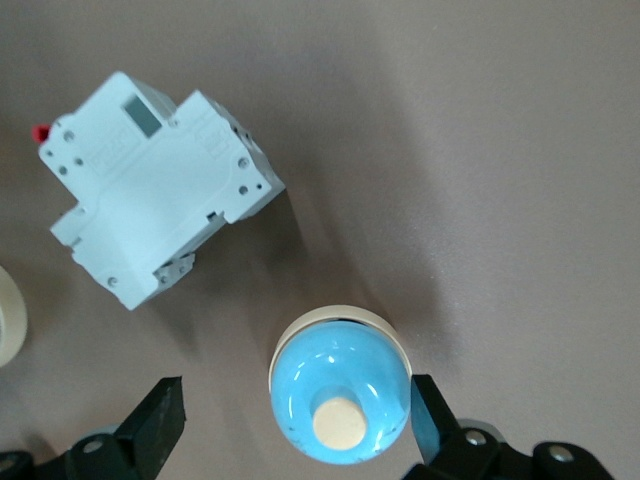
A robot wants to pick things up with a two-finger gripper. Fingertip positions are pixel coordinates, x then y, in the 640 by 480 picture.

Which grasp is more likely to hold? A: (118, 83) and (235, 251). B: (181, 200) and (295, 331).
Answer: A

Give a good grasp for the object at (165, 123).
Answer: [[143, 68], [269, 229]]

